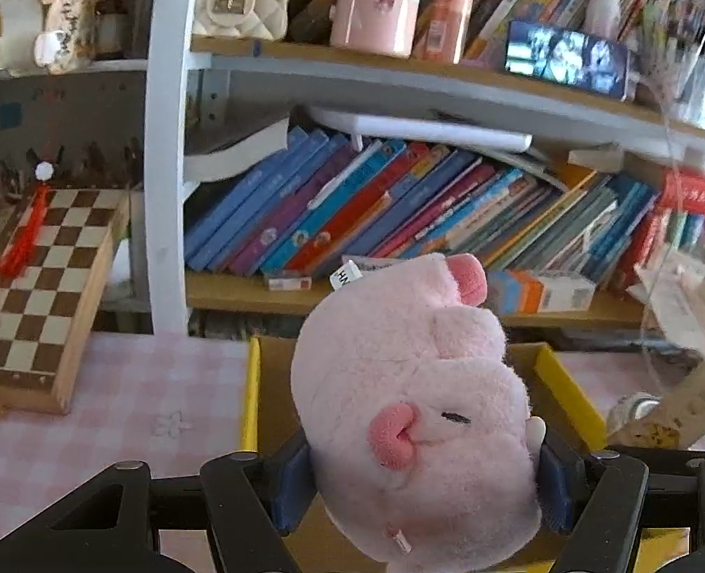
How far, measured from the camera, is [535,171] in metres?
0.64

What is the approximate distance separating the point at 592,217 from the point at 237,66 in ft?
1.69

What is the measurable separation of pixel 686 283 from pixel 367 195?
0.46m

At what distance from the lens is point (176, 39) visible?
462 millimetres

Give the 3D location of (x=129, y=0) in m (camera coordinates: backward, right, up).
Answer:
(-0.533, -0.284, 0.345)

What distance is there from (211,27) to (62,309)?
31.5cm

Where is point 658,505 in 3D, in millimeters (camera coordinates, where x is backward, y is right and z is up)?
(-75, 53, -39)

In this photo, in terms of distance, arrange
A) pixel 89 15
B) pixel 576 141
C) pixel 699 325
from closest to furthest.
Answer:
pixel 89 15 → pixel 699 325 → pixel 576 141

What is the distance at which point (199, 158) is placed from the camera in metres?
0.56

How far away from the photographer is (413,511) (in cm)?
10.2

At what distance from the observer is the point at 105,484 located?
83mm

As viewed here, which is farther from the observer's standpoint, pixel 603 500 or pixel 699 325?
pixel 699 325

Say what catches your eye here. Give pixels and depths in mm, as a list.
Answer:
- pink plush pig (419, 425): 108 mm

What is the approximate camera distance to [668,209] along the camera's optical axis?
2.346 feet

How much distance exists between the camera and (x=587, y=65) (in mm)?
526

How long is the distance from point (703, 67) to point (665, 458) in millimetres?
579

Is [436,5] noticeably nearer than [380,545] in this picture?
No

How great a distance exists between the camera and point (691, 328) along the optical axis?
543 millimetres
